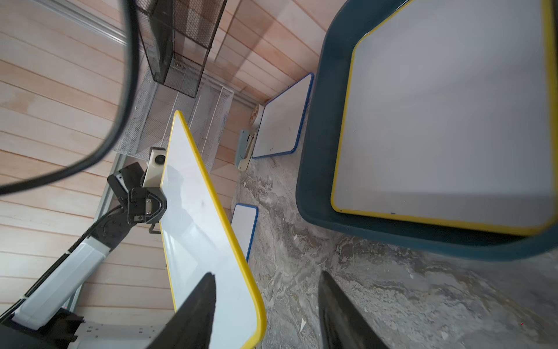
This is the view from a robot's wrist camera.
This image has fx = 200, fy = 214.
gap fingertips the whiteboard near (446, 153) - 0.233 meters
